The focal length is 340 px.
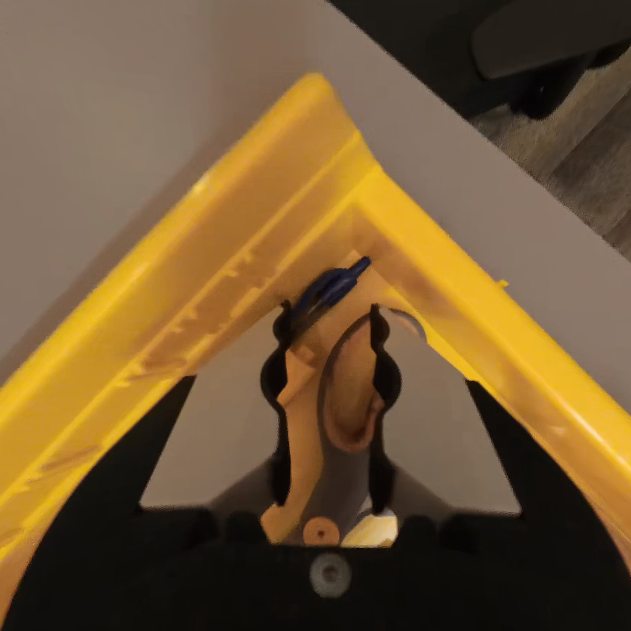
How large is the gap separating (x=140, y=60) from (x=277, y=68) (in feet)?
0.235

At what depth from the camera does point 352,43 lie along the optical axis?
177 mm

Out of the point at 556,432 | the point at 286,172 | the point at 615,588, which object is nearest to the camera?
the point at 615,588

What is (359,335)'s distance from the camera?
16.2 centimetres

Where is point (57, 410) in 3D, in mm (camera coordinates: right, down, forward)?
(-70, 26, 96)

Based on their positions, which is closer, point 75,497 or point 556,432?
point 75,497

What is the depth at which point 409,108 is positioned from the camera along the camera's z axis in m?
0.172

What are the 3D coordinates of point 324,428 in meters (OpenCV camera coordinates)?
(0.005, 0.054, 0.157)

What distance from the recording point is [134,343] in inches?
3.86

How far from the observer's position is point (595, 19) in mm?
404

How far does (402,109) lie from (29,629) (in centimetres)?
20.7

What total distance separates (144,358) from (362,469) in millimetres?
105

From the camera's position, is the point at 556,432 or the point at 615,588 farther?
the point at 556,432

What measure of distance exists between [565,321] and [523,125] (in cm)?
116.2

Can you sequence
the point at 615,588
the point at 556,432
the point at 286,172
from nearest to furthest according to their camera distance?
1. the point at 615,588
2. the point at 286,172
3. the point at 556,432

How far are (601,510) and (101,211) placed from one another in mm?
285

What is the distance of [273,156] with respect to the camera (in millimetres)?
83

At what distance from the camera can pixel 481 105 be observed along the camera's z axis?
629 millimetres

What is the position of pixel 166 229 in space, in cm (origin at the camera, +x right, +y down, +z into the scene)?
(-3.3, -1.9, 8.1)

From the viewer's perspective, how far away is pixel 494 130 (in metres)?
1.047

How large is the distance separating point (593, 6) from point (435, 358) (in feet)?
1.828

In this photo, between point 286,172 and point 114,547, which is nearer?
point 114,547

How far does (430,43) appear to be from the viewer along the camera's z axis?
23.85 inches
